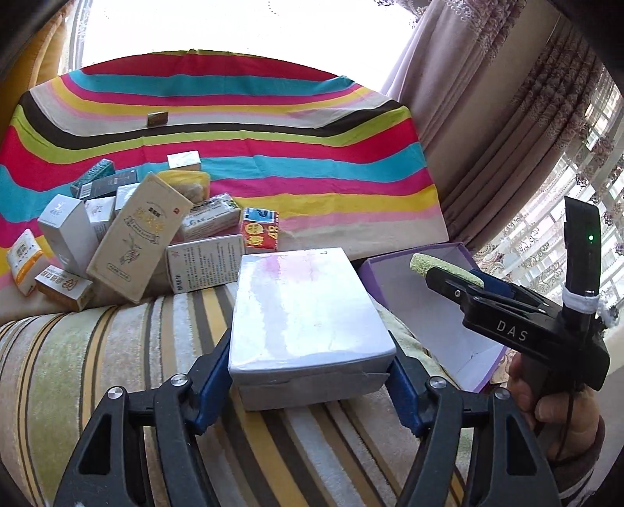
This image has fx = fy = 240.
<question>Range to the white cardboard box @ (307, 312)? Use a full sentence.</question>
<answer>From the lens, the white cardboard box @ (307, 312) is about 10.4cm away.</answer>
<question>How far does the spot at pixel (177, 259) lie from the point of view of this shot? Use a full sentence.</question>
<answer>Along the camera's viewing axis, the spot at pixel (177, 259) is 16.9cm out.</answer>
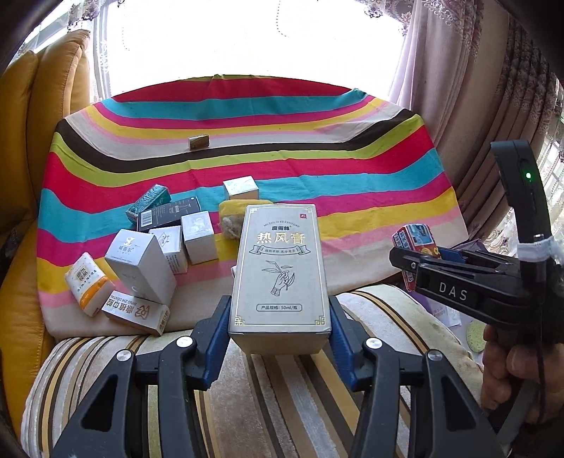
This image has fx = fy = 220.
<question>Range to the spot at pixel (172, 137)? Use a full sentence.</question>
<answer>From the lens, the spot at pixel (172, 137) is about 44.8cm away.</answer>
<question>How far does the striped cushion @ (275, 405) lie from the point of view of this shot? Use a full sentence.</question>
<answer>Along the camera's viewing axis, the striped cushion @ (275, 405) is 10.1cm out.</answer>
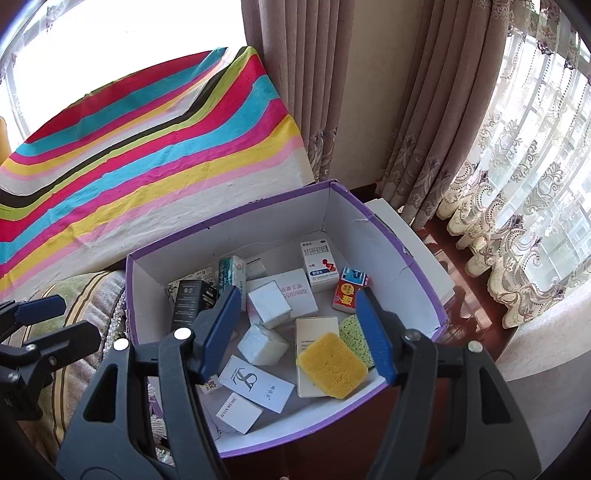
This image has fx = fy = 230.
<question>Range to the black carton @ (192, 299)? Use a full sentence.</question>
<answer>From the lens, the black carton @ (192, 299) is about 24.0cm away.</answer>
<question>How far does the yellow sponge @ (332, 366) lie from the point of view of this shot? Use a full sentence.</question>
<answer>Along the camera's viewing axis, the yellow sponge @ (332, 366) is 19.6cm out.</answer>
